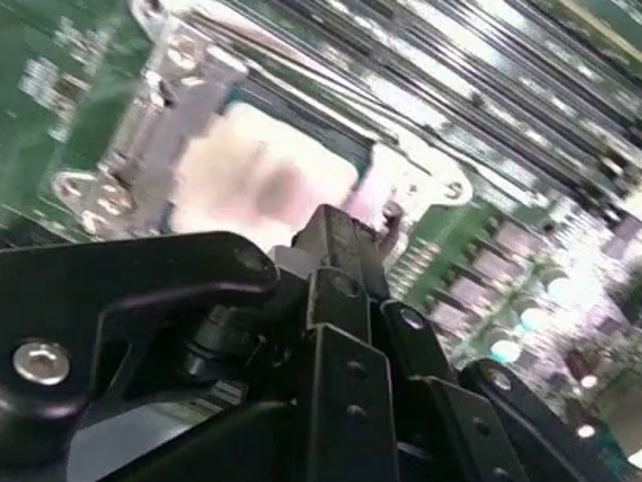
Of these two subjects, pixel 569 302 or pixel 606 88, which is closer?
pixel 606 88

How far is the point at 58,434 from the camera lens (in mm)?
66

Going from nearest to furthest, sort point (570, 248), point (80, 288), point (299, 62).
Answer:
point (80, 288)
point (299, 62)
point (570, 248)

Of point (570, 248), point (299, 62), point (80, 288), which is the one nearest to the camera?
point (80, 288)

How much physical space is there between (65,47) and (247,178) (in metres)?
0.057

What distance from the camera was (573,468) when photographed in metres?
0.101

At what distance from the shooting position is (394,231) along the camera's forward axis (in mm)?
182

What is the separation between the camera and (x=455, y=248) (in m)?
0.189

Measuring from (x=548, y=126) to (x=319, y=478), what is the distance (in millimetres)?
134

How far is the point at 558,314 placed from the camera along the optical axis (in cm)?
20.2

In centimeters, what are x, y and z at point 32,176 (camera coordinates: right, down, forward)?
(-8.3, -1.8, 17.5)

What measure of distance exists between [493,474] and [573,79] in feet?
0.389

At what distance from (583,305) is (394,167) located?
8.1 cm

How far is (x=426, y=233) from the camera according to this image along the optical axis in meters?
0.187

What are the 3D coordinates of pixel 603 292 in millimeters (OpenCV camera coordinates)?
(89, 17, 198)

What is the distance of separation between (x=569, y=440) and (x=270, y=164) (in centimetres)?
9.9

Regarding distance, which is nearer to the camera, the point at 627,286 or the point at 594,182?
the point at 594,182

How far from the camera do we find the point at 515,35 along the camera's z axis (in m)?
0.161

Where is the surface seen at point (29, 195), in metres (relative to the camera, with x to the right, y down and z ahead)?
(-0.085, -0.013, 0.178)

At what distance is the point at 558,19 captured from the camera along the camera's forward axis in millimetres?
160

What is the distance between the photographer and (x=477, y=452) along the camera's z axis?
0.086 metres

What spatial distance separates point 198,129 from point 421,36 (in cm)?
6.2

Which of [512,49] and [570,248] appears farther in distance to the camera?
[570,248]
